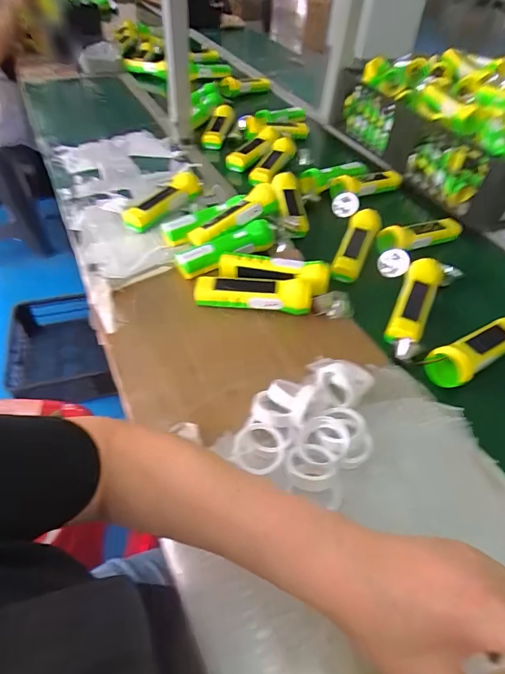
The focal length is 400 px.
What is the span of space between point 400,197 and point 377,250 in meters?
0.203

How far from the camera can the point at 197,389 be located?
49.7cm

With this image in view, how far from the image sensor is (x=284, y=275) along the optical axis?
571 mm

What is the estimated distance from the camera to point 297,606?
1.107 ft

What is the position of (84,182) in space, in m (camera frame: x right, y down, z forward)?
(-0.303, -0.278, 0.716)

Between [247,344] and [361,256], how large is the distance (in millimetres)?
230

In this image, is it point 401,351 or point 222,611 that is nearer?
point 222,611

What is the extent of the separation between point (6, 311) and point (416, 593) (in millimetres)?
1641

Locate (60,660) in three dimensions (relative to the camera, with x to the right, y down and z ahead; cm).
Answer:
(-8.3, 14.1, 17.3)

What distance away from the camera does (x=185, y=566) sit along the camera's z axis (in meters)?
0.352

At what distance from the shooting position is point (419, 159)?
73.3 centimetres

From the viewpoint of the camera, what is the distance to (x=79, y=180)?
713 millimetres

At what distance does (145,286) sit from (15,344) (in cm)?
85.8

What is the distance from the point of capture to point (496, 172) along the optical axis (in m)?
0.630

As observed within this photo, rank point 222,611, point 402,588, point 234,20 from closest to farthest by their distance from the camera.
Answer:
point 402,588 → point 222,611 → point 234,20

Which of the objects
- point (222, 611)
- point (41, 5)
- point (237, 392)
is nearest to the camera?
point (222, 611)

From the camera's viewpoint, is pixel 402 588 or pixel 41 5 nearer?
pixel 402 588

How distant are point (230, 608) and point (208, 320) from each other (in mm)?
340

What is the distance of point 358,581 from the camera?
0.213m

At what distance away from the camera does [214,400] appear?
0.487 meters

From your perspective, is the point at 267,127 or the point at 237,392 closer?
the point at 237,392

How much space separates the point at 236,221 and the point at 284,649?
534 millimetres

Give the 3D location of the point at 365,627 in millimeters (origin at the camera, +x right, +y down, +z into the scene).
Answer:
(59, 151, 206)
